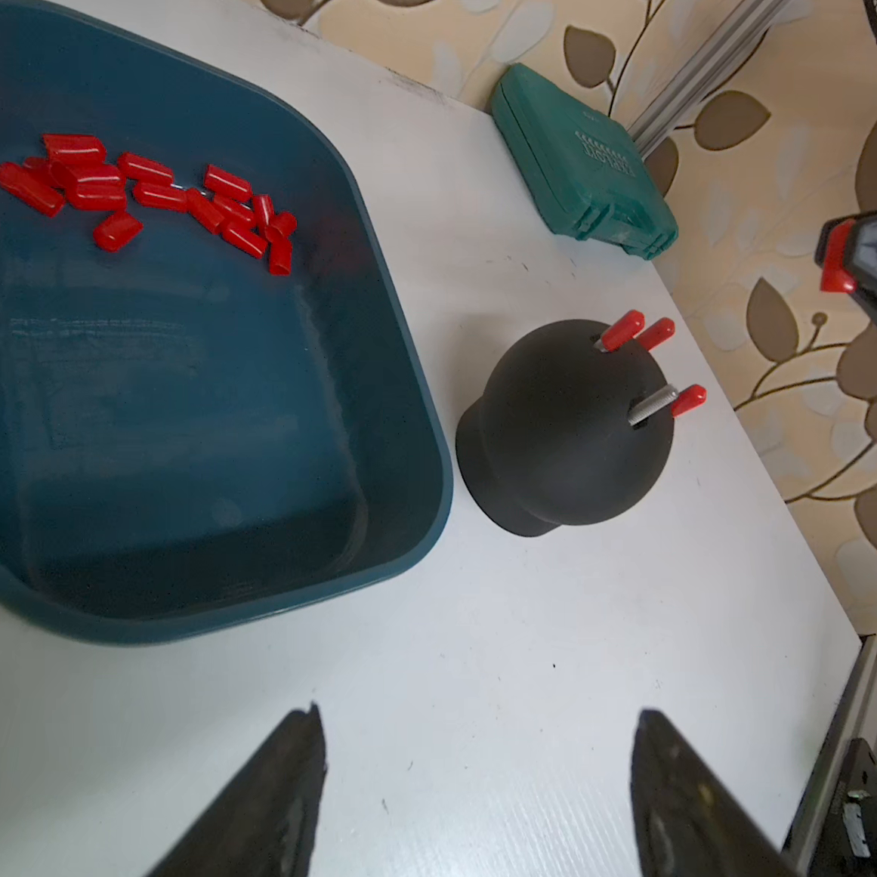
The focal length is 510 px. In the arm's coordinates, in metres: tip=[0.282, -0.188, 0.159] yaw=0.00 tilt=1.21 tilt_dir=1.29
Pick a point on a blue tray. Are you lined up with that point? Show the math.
Blue tray: at (189, 455)
Spot straight below the gripper: (244, 796)
Gap right in the image ≈ -0.058 m
Gap up in the image ≈ 0.118 m
Image right, in the arm's axes = (cos(yaw), sin(yaw)) = (cos(0.00), sin(0.00)) = (1.000, 0.000)
Image up, in the arm's axes = (-sin(yaw), cos(yaw)) = (0.000, 1.000)
Move = gap right × image right + gap up × image up = -0.058 × (1.000, 0.000) + 0.118 × (0.000, 1.000) = (-0.058, 0.118) m
New position = tip + move = (0.282, -0.188) + (-0.058, 0.118) = (0.224, -0.070) m
Length of the move = √((-0.058)² + 0.118²) = 0.131 m
Lined up (within 0.02 m)? 0.131 ≥ 0.02, so no
